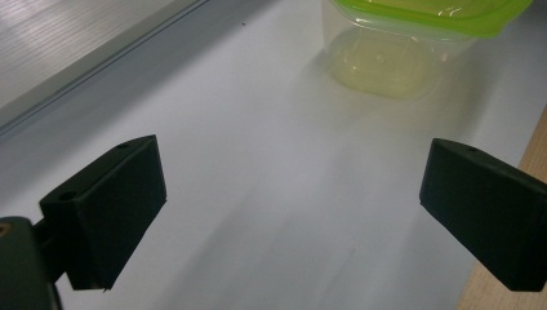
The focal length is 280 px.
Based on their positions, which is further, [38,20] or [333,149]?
[38,20]

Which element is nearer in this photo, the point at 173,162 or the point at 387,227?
the point at 387,227

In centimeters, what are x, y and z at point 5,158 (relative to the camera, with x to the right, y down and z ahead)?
(-15.0, 0.2, 15.6)

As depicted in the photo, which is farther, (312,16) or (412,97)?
(312,16)

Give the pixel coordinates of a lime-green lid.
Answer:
(427,13)

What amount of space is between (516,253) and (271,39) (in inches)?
7.33

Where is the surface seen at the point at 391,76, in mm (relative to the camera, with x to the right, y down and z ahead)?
(78, -52, 184)

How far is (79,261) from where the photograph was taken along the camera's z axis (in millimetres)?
66

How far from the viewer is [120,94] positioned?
0.18 m

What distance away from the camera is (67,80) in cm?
17.3

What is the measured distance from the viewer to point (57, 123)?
0.549ft

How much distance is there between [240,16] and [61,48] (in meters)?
0.12

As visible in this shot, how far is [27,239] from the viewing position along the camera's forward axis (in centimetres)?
5.9

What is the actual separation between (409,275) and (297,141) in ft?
0.28

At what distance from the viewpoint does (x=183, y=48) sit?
200 millimetres

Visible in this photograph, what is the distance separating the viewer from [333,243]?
0.425ft

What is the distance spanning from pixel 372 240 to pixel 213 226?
7.5 cm

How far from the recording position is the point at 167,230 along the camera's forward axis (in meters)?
0.13
